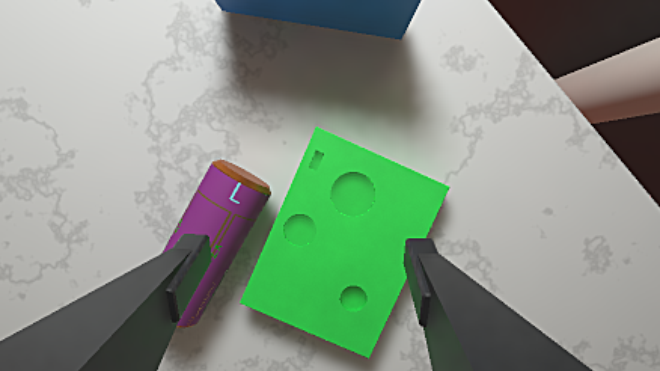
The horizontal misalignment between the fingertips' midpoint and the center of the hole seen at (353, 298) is 0.085 meters.
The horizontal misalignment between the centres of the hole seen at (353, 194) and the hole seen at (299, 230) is 0.053 meters.
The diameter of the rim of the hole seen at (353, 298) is 0.022 meters.
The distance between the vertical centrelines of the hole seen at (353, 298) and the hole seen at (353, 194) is 0.088 meters.
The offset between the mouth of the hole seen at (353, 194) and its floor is 0.004 meters.
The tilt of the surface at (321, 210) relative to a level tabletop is 0 deg.
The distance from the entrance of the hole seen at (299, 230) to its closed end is 0.004 meters.
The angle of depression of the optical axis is 87 deg.
